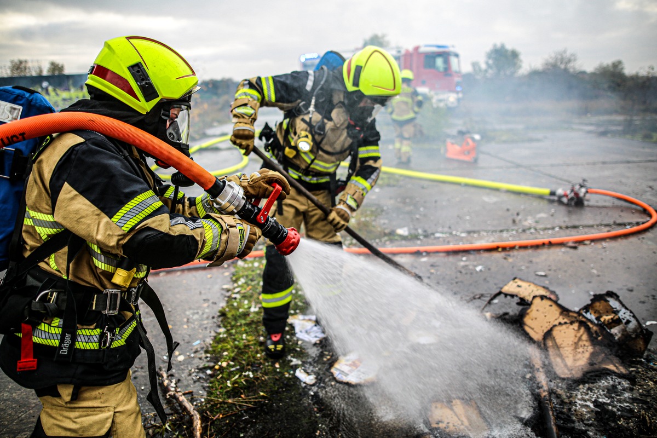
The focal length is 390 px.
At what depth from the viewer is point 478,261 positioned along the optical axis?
14.8 ft

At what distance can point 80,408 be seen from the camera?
1.56 metres

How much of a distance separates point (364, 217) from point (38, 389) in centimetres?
485

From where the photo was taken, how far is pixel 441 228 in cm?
557

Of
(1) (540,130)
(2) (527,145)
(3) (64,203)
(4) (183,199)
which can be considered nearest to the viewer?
(3) (64,203)

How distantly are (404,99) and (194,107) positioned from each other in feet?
35.3

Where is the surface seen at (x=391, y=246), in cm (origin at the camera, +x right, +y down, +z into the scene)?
(81, 35, 504)

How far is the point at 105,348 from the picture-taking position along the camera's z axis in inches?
61.8

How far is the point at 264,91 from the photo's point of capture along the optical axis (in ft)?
10.1

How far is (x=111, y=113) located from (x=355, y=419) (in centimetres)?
219

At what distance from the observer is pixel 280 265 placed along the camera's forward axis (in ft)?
9.95

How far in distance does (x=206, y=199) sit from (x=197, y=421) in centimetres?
134

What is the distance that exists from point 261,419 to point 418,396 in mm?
1031

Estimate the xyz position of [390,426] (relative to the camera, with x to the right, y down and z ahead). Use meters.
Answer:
(0.38, 1.28, 2.39)

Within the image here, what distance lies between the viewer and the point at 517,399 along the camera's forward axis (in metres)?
2.50

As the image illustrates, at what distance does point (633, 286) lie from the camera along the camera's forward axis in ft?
12.6

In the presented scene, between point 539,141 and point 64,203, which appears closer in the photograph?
point 64,203

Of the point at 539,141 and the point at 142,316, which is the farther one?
the point at 539,141

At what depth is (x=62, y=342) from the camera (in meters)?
1.49

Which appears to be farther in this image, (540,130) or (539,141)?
(540,130)

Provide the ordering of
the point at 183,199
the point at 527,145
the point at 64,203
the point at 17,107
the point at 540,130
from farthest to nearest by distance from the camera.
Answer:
the point at 540,130
the point at 527,145
the point at 183,199
the point at 17,107
the point at 64,203

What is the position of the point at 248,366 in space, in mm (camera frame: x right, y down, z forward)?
(-599, 1109, 2916)

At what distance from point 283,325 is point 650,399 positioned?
97.0 inches
